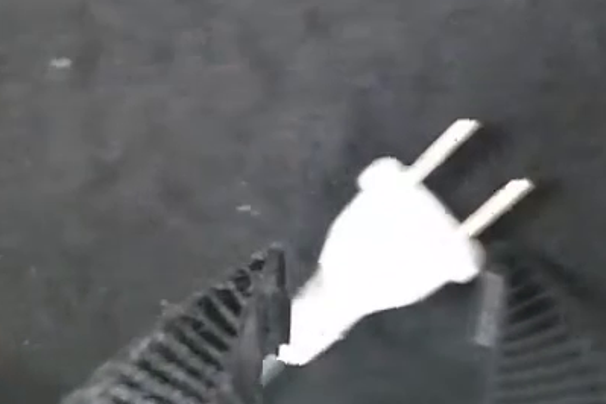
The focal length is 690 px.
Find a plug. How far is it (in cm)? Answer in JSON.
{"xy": [395, 245], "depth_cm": 11.7}
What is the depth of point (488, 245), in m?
0.116
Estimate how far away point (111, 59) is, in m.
0.128
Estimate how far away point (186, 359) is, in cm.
9.8
